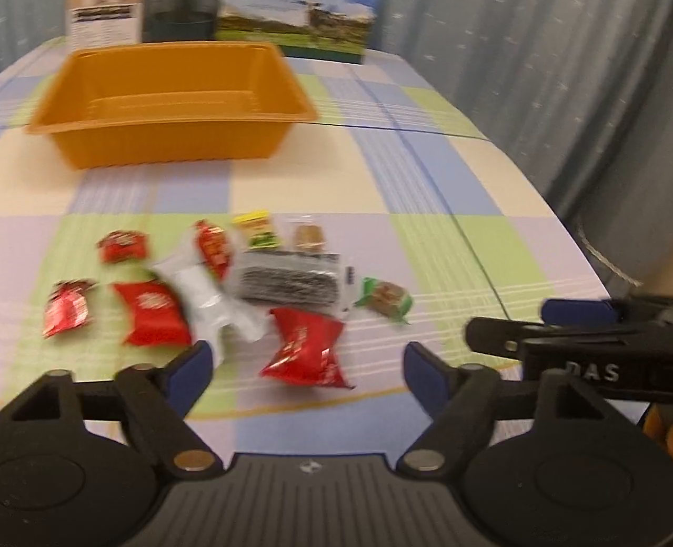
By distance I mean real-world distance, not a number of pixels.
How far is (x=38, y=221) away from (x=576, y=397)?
1.219 ft

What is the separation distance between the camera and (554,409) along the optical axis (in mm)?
76

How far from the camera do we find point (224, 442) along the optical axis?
7.83 inches

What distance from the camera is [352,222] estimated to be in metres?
0.352

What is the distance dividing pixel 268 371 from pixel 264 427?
0.117 feet

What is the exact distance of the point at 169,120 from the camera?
0.294 meters

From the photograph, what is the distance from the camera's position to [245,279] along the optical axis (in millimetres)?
258

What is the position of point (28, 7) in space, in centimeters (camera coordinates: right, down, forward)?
(-70.5, -61.1, 53.1)

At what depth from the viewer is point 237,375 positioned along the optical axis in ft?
0.751

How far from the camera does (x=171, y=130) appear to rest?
312mm

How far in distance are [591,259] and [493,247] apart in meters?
1.163

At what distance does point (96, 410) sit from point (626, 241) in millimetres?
1451

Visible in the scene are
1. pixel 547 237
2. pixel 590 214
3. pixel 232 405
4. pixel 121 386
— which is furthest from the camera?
pixel 590 214

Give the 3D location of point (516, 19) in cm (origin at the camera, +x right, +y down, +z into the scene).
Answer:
(54.0, -71.9, 87.4)

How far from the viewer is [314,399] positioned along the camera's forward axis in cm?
23.0

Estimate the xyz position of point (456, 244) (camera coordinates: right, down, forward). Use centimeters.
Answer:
(11.6, -2.7, 36.5)

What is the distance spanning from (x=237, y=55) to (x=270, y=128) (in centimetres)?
18.5

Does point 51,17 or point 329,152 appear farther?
point 51,17

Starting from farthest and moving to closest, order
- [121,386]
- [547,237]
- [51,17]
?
[51,17], [547,237], [121,386]

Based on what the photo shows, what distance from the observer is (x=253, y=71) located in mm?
463

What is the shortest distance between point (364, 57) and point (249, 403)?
73.5cm

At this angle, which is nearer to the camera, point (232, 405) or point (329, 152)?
point (232, 405)

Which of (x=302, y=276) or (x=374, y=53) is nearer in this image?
(x=302, y=276)
